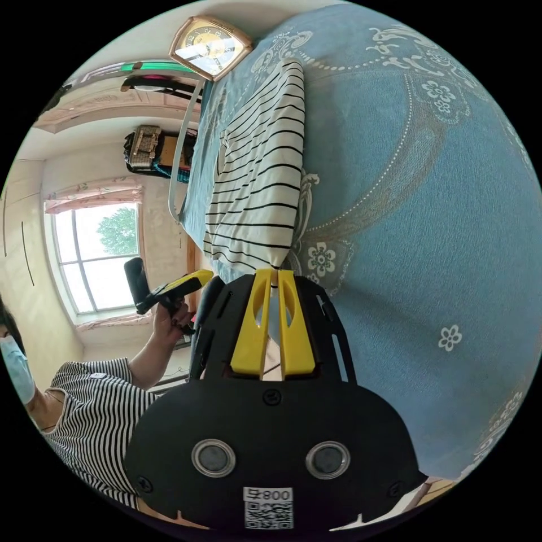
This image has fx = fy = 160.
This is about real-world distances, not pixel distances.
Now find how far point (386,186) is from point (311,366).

0.184 metres

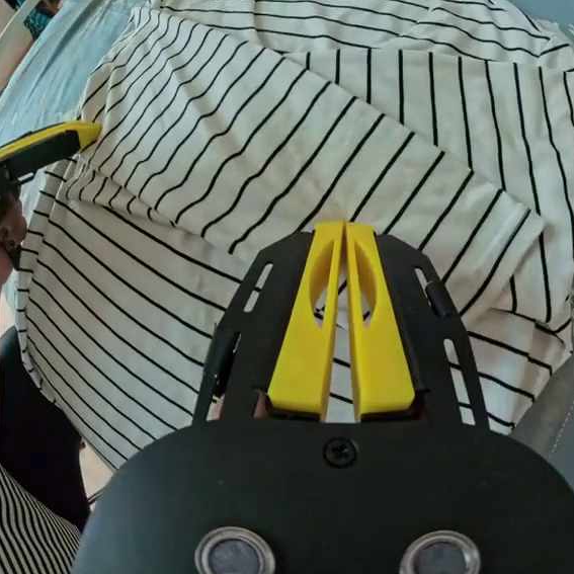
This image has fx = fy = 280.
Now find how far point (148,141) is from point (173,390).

0.261 metres

